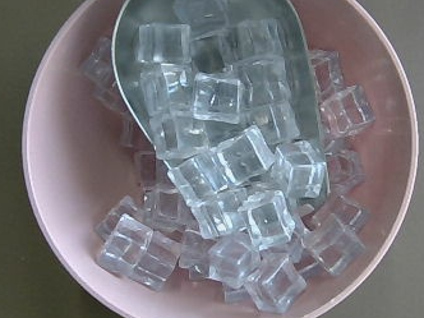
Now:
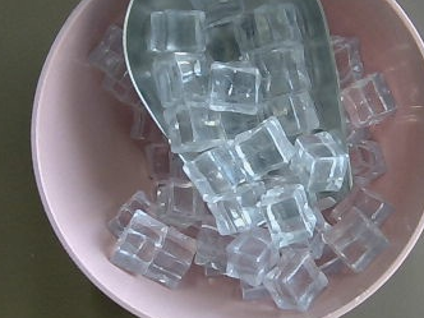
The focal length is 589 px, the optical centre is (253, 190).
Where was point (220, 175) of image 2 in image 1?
[203, 181]
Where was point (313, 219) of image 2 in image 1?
[292, 224]
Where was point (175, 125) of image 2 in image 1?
[161, 133]
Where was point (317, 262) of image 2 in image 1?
[296, 266]
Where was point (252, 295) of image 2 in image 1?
[233, 298]
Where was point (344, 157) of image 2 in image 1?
[321, 165]
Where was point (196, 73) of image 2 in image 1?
[181, 83]
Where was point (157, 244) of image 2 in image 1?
[142, 247]
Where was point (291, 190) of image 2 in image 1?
[271, 196]
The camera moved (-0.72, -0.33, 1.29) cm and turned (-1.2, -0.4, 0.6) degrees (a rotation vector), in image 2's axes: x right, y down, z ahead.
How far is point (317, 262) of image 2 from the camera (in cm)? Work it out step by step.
Same point in image 1: (296, 266)
Lens distortion: small
Corrected for the turn = (296, 266) rotated by (1.2, 0.4, -0.6) degrees = (301, 253)
Parallax in x = 301 − 317 = -16 px
Pixels from centre = 301 − 253 = 48 px
Depth = (focal length × move right − pixels from centre × move ahead) ÷ parallax = (589 × (-0.72) − 48 × 1.29) ÷ (-16) = (-424.08 − 61.92) ÷ (-16) = -486 ÷ (-16) = 30.4 cm
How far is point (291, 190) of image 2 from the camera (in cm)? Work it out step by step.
Same point in image 1: (271, 196)
Lens distortion: small
Corrected for the turn = (271, 196) rotated by (1.2, 0.4, -0.6) degrees = (275, 183)
Parallax in x = 275 − 291 = -16 px
Pixels from centre = 275 − 253 = 22 px
Depth = (focal length × move right − pixels from centre × move ahead) ÷ parallax = (589 × (-0.72) − 22 × 1.29) ÷ (-16) = (-424.08 − 28.38) ÷ (-16) = -452.46 ÷ (-16) = 28.3 cm
